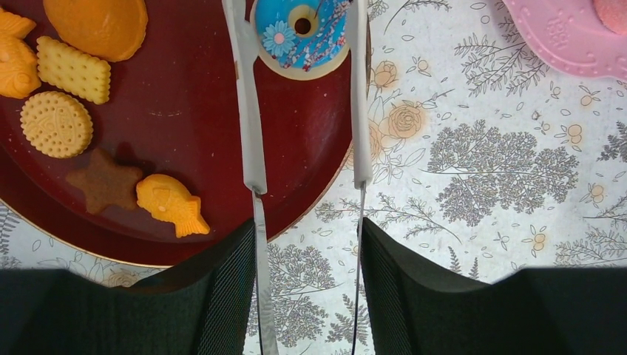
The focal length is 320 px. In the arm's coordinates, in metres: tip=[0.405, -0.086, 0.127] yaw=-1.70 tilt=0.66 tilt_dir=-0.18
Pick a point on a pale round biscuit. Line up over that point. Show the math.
Pale round biscuit: pixel (58, 126)
Spot straight below the gripper: (307, 175)
Gap right in the picture ≈ -0.182 m
Gap up in the picture ≈ 0.040 m
Picture right, in the arm's axes = (cos(yaw), sin(yaw)) = (cos(-1.70), sin(-1.70)) = (-0.129, -0.992)
Picture up, in the arm's axes = (-sin(yaw), cos(yaw)) = (0.992, -0.129)
Move = gap right × picture right + gap up × picture up = -0.182 × (-0.129, -0.992) + 0.040 × (0.992, -0.129) = (0.063, 0.175) m
New position = tip + move = (0.405, -0.086) + (0.063, 0.175) = (0.468, 0.089) m
Distance to move = √(0.063² + 0.175²) = 0.186 m
Lined up to begin with (within 0.02 m)? 0.186 ≥ 0.02, so no
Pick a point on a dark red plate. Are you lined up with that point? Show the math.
Dark red plate: pixel (166, 123)
Spot straight below the gripper: (307, 175)
Gap right in the picture ≈ -0.108 m
Gap up in the picture ≈ 0.040 m
Picture right, in the arm's axes = (cos(yaw), sin(yaw)) = (cos(-1.70), sin(-1.70)) = (-0.129, -0.992)
Picture up, in the arm's axes = (-sin(yaw), cos(yaw)) = (0.992, -0.129)
Move = gap right × picture right + gap up × picture up = -0.108 × (-0.129, -0.992) + 0.040 × (0.992, -0.129) = (0.054, 0.102) m
New position = tip + move = (0.405, -0.086) + (0.054, 0.102) = (0.459, 0.016) m
Distance to move = √(0.054² + 0.102²) = 0.115 m
Lined up (within 0.02 m)? 0.115 ≥ 0.02, so no
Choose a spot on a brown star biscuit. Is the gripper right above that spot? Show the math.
Brown star biscuit: pixel (107, 180)
Spot straight below the gripper: (307, 175)
Gap right in the picture ≈ -0.148 m
Gap up in the picture ≈ 0.000 m
Picture right, in the arm's axes = (cos(yaw), sin(yaw)) = (cos(-1.70), sin(-1.70)) = (-0.129, -0.992)
Picture up, in the arm's axes = (-sin(yaw), cos(yaw)) = (0.992, -0.129)
Move = gap right × picture right + gap up × picture up = -0.148 × (-0.129, -0.992) + 0.000 × (0.992, -0.129) = (0.019, 0.147) m
New position = tip + move = (0.405, -0.086) + (0.019, 0.147) = (0.424, 0.061) m
Distance to move = √(0.019² + 0.147²) = 0.148 m
Lined up (within 0.02 m)? 0.148 ≥ 0.02, so no
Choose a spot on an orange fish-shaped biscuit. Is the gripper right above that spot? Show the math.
Orange fish-shaped biscuit: pixel (166, 199)
Spot straight below the gripper: (307, 175)
Gap right in the picture ≈ -0.106 m
Gap up in the picture ≈ -0.015 m
Picture right, in the arm's axes = (cos(yaw), sin(yaw)) = (cos(-1.70), sin(-1.70)) = (-0.129, -0.992)
Picture up, in the arm's axes = (-sin(yaw), cos(yaw)) = (0.992, -0.129)
Move = gap right × picture right + gap up × picture up = -0.106 × (-0.129, -0.992) + (-0.015) × (0.992, -0.129) = (-0.001, 0.107) m
New position = tip + move = (0.405, -0.086) + (-0.001, 0.107) = (0.404, 0.021) m
Distance to move = √((-0.001)² + 0.107²) = 0.107 m
Lined up (within 0.02 m)? 0.107 ≥ 0.02, so no
